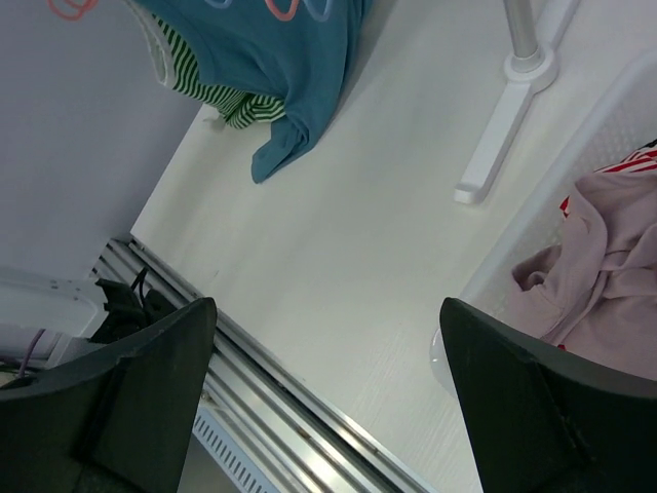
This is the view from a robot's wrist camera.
Guess how far the spot at x=13, y=341 is from the lens. 0.786 meters
Depth of the spot at x=196, y=227 from the viewer? 0.719 meters
In this picture, how far from the camera is the spot at x=622, y=203? 0.310 meters
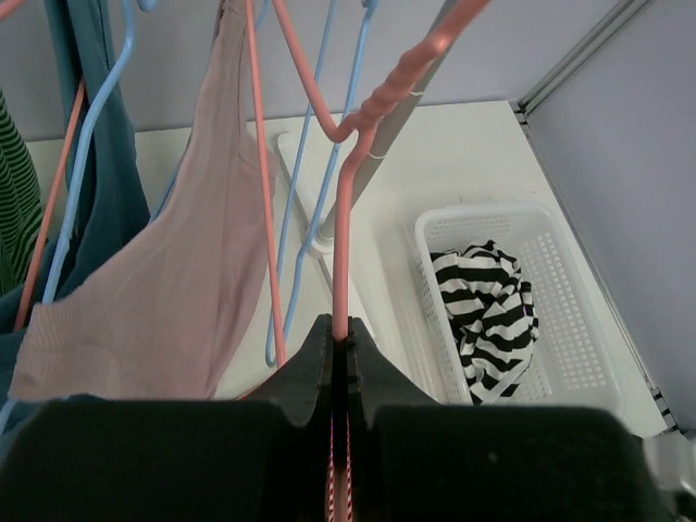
Guess how far the spot at x=558, y=204 is from the lens. 0.857 meters
Depth of the spot at x=583, y=361 from the viewer? 0.650 meters
In this picture, how far from the camera is the spot at x=226, y=213? 0.445 meters
